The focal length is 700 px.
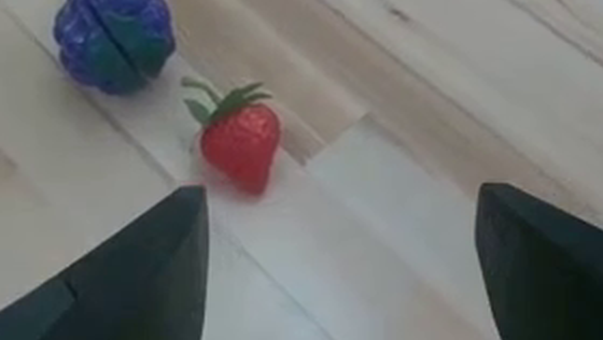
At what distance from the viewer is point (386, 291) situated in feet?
0.904

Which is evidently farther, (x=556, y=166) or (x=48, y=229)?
(x=556, y=166)

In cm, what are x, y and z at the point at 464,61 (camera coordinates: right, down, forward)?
(8.0, -5.4, 34.4)

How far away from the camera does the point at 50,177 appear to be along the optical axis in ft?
0.913

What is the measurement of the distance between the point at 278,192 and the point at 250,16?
0.099 meters

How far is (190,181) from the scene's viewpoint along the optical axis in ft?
0.943

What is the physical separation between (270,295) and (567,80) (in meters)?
0.187

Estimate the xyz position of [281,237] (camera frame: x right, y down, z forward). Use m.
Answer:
(-0.008, 0.026, 0.281)

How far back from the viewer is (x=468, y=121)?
325 millimetres

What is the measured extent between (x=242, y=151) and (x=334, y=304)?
0.067 metres

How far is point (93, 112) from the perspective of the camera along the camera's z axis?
0.297 metres

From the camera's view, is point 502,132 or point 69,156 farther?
point 502,132

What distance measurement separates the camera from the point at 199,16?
33.4 centimetres

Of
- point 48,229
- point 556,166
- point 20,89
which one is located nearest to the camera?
point 48,229

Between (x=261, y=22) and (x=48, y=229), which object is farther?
(x=261, y=22)

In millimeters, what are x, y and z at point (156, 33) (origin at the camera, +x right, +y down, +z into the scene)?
(-59, -56, 279)

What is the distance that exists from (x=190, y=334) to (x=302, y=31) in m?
0.261

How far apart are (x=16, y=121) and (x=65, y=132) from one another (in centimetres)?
2.1

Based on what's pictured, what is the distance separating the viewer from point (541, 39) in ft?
1.183

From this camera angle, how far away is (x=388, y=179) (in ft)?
0.993

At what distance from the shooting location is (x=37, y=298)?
7.0 cm

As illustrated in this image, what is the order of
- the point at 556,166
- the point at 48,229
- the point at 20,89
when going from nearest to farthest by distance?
the point at 48,229 → the point at 20,89 → the point at 556,166

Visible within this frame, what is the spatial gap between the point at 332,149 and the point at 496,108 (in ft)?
0.277
